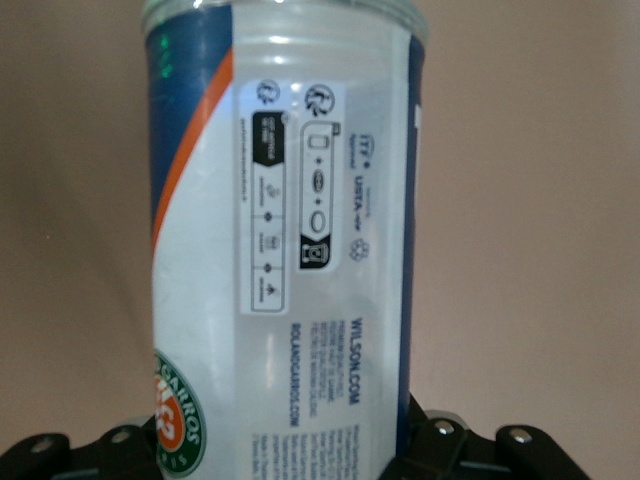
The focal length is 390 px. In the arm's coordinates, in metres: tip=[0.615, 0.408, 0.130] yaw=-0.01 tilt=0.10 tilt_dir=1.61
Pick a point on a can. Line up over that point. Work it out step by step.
Can: at (285, 100)
Going straight down, the gripper lands at: (307, 317)
Error right in the image: about 0.004 m
Error up in the image: about 0.090 m
Image right, in the arm's axes = (cos(yaw), sin(yaw)) = (cos(-0.01), sin(-0.01)) = (1.000, -0.010)
Image up, in the arm's axes = (-sin(yaw), cos(yaw)) = (0.010, 1.000)
Move = error right * image right + error up * image up = 0.004 * (1.000, -0.010) + 0.090 * (0.010, 1.000) = (0.005, 0.090) m
Goal = tip + move = (0.615, 0.408) + (0.005, 0.090) = (0.620, 0.498) m
Distance to move = sqrt(0.005^2 + 0.090^2) = 0.090 m
Lined up to begin with (within 0.02 m)? 0.090 >= 0.02, so no
